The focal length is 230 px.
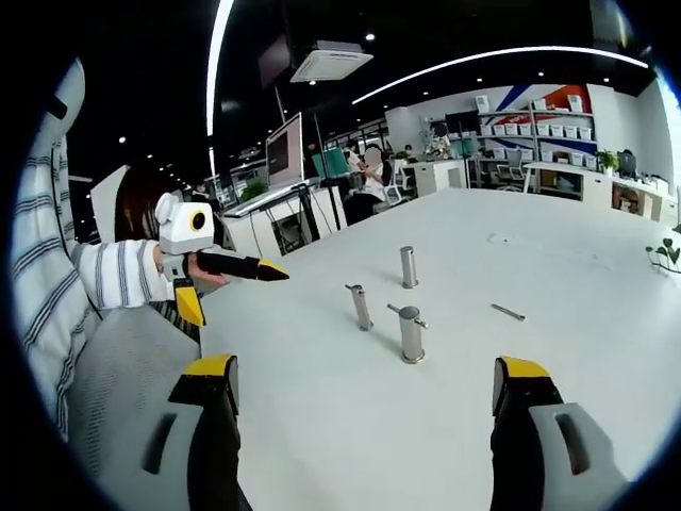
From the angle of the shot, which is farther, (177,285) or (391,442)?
(177,285)

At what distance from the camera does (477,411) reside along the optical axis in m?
0.14

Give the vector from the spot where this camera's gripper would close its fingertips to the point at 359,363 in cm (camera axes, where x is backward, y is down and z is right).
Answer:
(-10.8, 5.4, 0.0)

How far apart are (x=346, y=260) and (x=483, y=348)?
34.8 centimetres

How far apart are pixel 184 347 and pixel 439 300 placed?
417mm

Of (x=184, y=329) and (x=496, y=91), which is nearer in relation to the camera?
(x=184, y=329)

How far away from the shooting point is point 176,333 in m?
0.28

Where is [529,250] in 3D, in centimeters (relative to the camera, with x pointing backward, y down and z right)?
(-35.1, -1.8, 34.6)

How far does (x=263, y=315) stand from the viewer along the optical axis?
36.0 cm

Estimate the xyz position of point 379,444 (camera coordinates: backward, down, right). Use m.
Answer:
(-0.140, 0.154, 0.020)

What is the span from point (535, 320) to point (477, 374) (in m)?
0.11

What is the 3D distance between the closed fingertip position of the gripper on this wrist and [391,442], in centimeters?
9.4

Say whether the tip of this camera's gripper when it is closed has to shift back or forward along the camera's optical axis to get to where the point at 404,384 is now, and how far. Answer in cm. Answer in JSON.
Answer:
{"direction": "forward", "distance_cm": 6.9}

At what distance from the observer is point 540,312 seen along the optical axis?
214mm

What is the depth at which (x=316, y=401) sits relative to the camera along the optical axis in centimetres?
19.4

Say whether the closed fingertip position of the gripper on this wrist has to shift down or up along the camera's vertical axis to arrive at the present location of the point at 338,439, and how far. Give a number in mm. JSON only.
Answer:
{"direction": "down", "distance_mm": 95}

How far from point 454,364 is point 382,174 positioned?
2825 millimetres

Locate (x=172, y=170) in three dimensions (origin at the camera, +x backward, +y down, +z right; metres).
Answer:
(-3.633, -2.074, -4.252)

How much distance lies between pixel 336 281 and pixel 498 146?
5.52 metres

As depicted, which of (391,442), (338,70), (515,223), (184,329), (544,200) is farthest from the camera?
(338,70)

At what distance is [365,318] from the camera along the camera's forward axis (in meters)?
0.28

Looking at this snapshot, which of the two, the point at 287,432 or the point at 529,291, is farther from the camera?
the point at 529,291

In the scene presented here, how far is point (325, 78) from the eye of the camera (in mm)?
2735

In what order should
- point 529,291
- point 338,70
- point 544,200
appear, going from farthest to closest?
point 338,70 → point 544,200 → point 529,291

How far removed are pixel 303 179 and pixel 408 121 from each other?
5.71 m

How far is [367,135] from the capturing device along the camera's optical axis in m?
5.50

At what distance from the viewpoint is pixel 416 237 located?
0.53 meters
